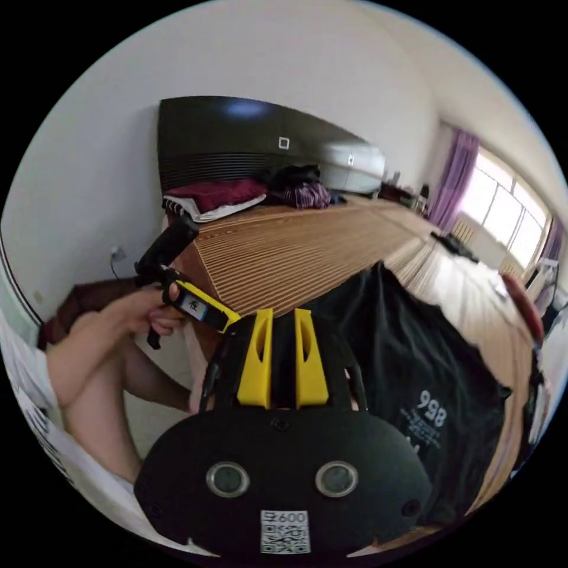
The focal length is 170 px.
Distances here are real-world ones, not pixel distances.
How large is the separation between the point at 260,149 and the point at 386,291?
62.54 inches

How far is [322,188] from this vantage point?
47.49 inches

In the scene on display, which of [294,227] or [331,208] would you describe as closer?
[294,227]

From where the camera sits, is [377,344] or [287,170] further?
[287,170]

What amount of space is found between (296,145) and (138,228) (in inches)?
70.34

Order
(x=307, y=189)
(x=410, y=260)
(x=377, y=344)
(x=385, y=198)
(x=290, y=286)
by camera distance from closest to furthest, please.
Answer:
(x=377, y=344) → (x=290, y=286) → (x=410, y=260) → (x=307, y=189) → (x=385, y=198)

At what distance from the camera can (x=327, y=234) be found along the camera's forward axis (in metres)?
0.885

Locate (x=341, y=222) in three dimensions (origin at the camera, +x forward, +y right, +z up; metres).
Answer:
(1.047, 0.416, 0.480)

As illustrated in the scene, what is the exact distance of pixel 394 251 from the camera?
2.866 feet

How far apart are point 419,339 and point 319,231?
2.366ft

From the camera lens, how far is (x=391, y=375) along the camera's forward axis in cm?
36.5

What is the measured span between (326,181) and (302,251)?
173.3 cm

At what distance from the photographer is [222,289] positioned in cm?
52.5

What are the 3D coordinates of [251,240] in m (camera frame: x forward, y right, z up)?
(0.745, -0.136, 0.239)

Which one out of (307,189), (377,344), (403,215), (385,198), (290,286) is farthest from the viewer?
(385,198)

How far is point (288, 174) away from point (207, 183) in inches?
25.87

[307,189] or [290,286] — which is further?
[307,189]

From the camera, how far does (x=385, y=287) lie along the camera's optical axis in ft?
1.946

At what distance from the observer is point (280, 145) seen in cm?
128.3

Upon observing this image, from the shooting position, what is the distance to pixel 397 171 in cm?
262.4

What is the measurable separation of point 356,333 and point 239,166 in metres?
1.583

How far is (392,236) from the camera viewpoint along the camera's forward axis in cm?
104.4

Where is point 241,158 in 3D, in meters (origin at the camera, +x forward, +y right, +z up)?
(1.193, -0.347, 1.190)
